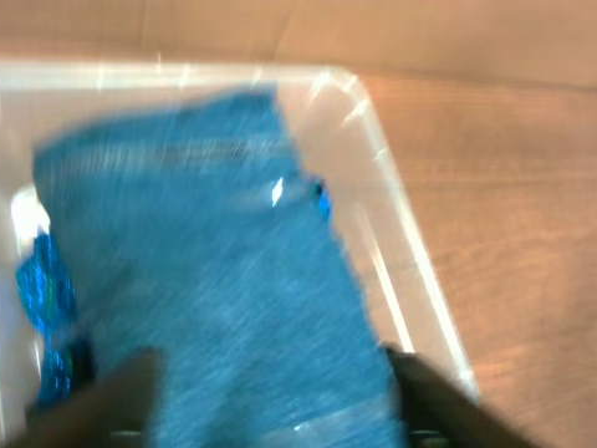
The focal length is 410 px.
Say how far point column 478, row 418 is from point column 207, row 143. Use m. 0.230m
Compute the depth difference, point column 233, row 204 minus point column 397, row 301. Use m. -0.055m
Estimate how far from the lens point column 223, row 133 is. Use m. 0.264m
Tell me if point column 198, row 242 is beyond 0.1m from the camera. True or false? true
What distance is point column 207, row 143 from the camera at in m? 0.259m
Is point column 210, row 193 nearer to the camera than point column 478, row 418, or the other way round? point column 478, row 418
